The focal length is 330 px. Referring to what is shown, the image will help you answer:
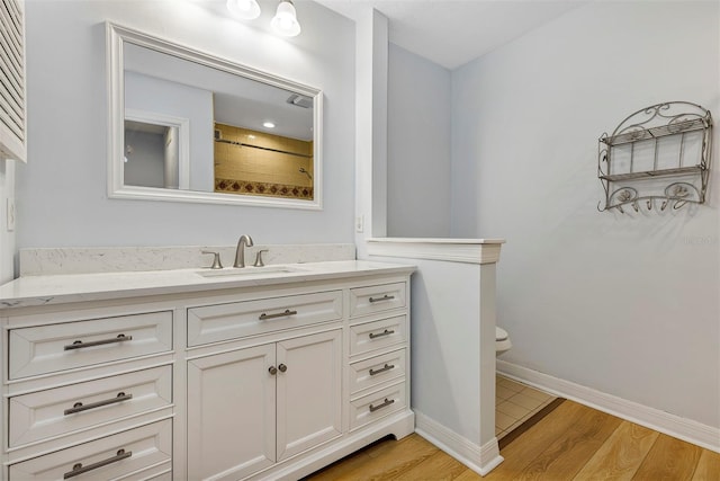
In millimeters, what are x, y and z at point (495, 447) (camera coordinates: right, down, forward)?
(622, 950, 1521)

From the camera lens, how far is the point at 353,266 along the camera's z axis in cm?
176

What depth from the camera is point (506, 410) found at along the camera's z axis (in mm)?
1959

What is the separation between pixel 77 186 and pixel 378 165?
154 centimetres

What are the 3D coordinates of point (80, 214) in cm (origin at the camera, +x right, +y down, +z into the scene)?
(-117, -11, 138)

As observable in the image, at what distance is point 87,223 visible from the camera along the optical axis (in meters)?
1.40

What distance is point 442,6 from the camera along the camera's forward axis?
2076mm

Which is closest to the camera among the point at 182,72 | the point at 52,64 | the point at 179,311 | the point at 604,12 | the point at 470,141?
the point at 179,311

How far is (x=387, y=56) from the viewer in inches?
89.9

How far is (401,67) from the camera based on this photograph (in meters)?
2.51

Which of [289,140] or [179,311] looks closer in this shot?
[179,311]

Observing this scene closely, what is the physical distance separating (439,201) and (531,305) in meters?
1.05

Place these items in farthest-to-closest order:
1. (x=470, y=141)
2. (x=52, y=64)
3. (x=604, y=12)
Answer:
(x=470, y=141) > (x=604, y=12) > (x=52, y=64)

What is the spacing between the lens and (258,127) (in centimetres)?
187

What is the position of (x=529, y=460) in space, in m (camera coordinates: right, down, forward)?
(0.78, 1.01, 1.53)

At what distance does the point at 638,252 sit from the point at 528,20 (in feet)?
5.34

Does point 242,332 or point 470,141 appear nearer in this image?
point 242,332

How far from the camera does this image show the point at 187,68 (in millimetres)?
1637

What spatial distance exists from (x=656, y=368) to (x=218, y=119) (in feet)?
8.76

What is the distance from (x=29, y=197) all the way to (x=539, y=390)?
2.90m

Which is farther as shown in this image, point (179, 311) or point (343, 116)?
point (343, 116)

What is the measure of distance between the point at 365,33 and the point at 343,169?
0.90m

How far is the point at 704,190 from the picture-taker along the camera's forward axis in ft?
5.29
